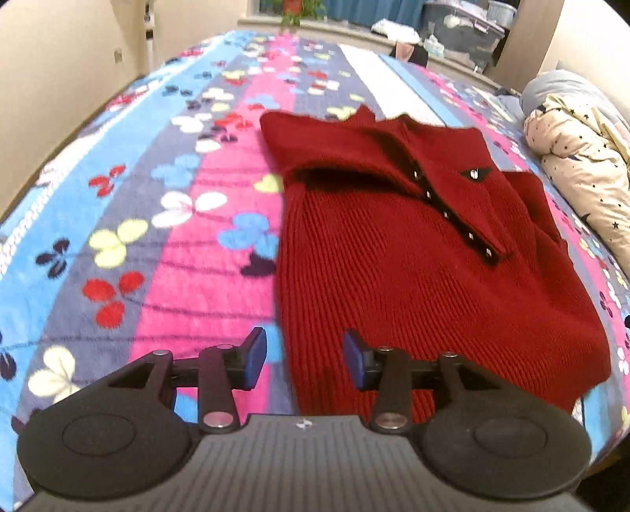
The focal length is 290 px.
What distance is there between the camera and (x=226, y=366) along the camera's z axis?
9.2cm

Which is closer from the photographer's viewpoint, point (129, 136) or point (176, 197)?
point (176, 197)

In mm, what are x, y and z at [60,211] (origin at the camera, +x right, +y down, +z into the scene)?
(-303, -64, 264)

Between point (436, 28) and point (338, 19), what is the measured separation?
2.694 ft

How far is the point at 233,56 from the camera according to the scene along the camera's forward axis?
75.9cm

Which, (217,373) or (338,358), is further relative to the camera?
(338,358)

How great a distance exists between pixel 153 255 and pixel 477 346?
1.045 ft

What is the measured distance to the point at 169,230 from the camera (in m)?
0.279

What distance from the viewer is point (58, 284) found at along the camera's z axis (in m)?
0.210

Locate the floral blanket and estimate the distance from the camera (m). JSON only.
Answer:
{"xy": [165, 220], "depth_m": 0.286}

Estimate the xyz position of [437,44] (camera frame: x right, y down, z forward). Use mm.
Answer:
(962, -1598, 1531)

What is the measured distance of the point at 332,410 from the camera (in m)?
0.183

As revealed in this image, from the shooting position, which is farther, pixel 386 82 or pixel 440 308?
pixel 386 82

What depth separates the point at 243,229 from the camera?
0.978ft

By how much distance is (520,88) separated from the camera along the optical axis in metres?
1.550

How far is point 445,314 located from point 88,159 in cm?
51.0

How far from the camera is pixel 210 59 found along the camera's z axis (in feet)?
2.319

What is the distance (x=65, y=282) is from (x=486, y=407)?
32.1cm
